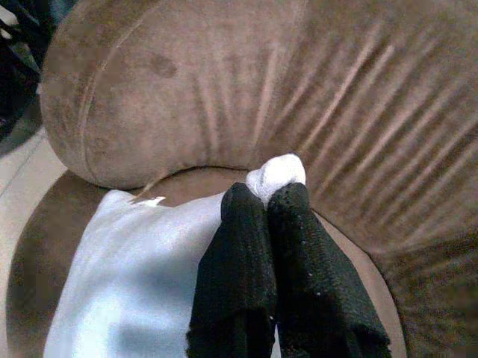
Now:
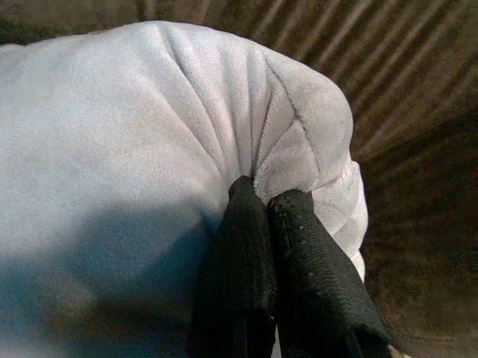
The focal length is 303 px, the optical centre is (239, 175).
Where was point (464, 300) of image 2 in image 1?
out of view
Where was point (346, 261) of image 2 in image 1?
on the gripper
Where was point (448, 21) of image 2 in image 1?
out of view
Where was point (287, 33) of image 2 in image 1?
[326, 150]
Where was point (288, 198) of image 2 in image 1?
on the gripper
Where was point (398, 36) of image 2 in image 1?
[430, 153]
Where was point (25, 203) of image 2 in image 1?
out of view
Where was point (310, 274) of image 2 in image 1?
on the gripper
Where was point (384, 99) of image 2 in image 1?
[421, 203]
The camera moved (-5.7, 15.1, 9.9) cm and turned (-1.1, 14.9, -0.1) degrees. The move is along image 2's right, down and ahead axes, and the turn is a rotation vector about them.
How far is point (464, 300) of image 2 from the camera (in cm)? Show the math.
Match in image 1: out of view, so can't triangulate
Estimated depth ~ 38.6 cm
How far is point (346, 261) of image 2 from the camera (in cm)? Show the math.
Match in image 1: it moves with the camera, so can't triangulate
Estimated depth ~ 6.3 cm
